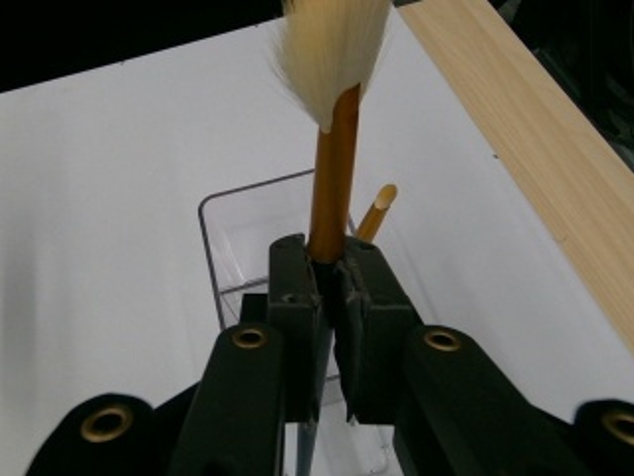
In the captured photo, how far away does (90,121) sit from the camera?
0.337 metres

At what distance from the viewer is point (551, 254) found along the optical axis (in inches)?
11.52

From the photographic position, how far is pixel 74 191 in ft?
1.009

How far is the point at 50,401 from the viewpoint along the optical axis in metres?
0.241

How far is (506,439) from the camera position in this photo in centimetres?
5.1

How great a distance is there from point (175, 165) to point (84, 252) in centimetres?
9.1

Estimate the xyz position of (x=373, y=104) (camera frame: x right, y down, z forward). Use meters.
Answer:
(0.044, -0.106, 0.347)

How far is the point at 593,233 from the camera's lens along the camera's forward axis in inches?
12.93

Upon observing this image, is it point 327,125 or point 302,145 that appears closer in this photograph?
point 327,125

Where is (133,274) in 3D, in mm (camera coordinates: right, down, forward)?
(-123, 25, 279)

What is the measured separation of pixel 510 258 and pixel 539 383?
0.078 metres

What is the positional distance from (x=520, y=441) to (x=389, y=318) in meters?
0.027

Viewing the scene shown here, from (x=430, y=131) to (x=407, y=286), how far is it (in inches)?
5.02

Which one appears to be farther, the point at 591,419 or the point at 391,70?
the point at 391,70

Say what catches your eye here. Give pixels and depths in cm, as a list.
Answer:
- brush [333,167]: 8.8 cm

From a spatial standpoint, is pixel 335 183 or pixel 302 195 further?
pixel 302 195

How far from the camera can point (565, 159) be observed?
0.356m

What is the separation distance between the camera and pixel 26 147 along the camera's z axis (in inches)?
12.80
